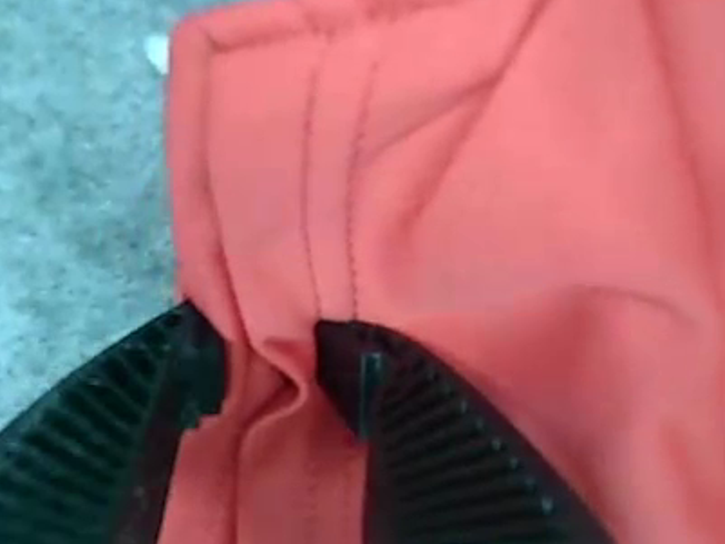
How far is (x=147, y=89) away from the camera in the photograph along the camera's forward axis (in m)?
0.10

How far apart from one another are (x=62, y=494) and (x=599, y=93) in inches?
3.02

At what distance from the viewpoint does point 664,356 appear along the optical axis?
116 millimetres

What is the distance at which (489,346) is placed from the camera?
11.7 centimetres

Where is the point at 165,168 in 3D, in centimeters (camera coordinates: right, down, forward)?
(-2.6, -1.3, 10.5)

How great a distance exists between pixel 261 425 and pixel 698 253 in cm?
6.4

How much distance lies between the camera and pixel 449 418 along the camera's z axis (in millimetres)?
102

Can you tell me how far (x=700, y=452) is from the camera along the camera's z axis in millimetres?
123

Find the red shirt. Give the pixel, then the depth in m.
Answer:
(517, 154), 0.102 m

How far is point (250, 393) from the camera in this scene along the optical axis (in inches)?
4.75

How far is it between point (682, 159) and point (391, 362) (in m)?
0.04

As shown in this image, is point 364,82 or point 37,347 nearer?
point 364,82

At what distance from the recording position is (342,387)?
0.11 meters

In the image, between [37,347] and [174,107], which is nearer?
[174,107]

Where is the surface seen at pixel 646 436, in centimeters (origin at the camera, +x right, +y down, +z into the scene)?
(3.9, 2.2, 12.0)

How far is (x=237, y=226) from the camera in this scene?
0.347 ft

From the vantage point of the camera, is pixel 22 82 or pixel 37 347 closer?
pixel 22 82
